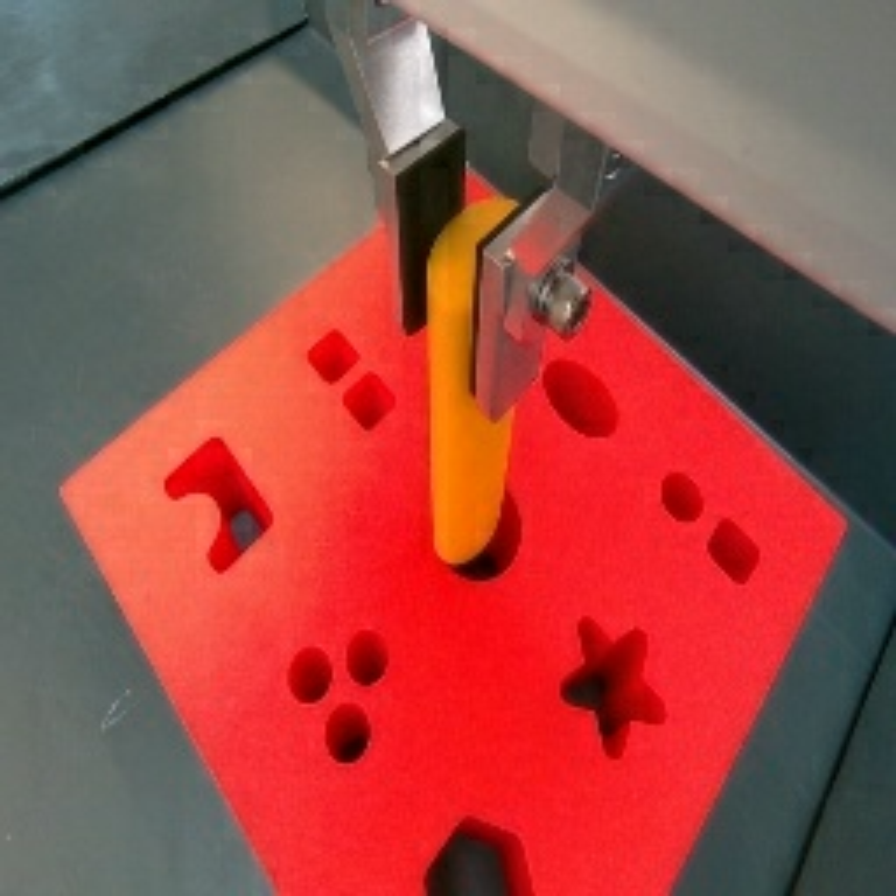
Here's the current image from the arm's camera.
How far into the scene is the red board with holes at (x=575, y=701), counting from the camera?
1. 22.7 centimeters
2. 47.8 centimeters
1. 22.7 centimeters
